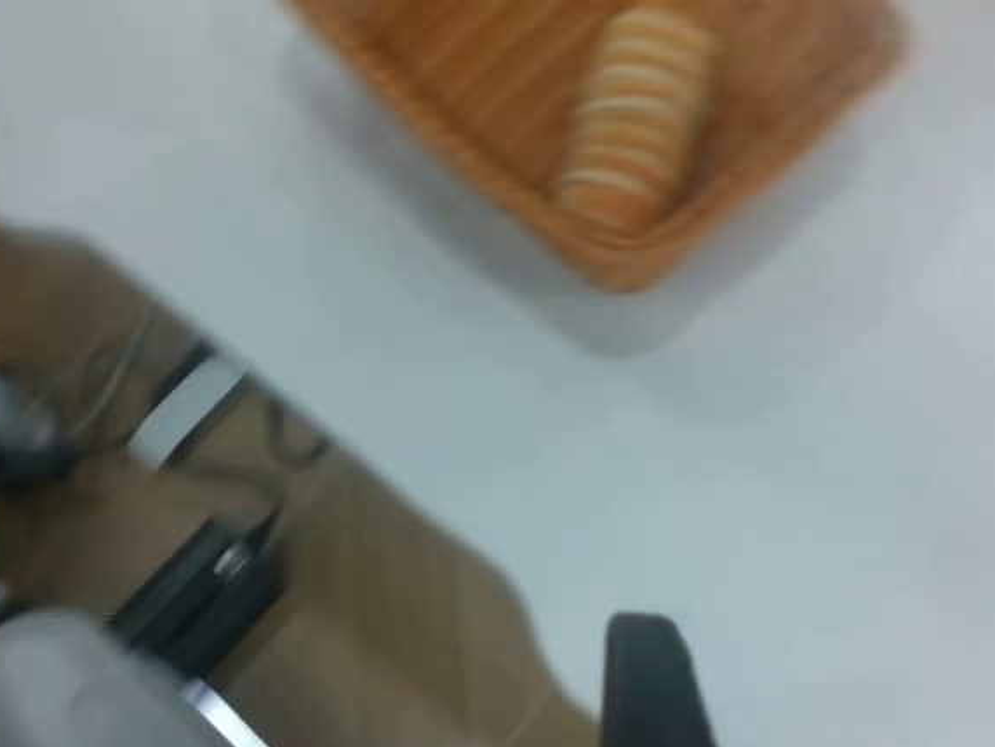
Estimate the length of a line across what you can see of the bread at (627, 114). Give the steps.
True size ~ 6.1 cm
Opposite edges: (581, 100), (695, 137)
Size in the image = sqrt((695 - 581)**2 + (137 - 100)**2) = 120 px
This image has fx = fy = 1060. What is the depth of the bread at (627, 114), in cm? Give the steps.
Depth = focal length * true size / size in the image = 1060 * 6.1 / 120 = 53.9 cm
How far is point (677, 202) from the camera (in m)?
0.534
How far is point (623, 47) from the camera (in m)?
0.548
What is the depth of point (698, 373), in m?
0.532
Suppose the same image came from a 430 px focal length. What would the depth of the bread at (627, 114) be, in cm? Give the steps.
Depth = focal length * true size / size in the image = 430 * 6.1 / 120 = 21.9 cm
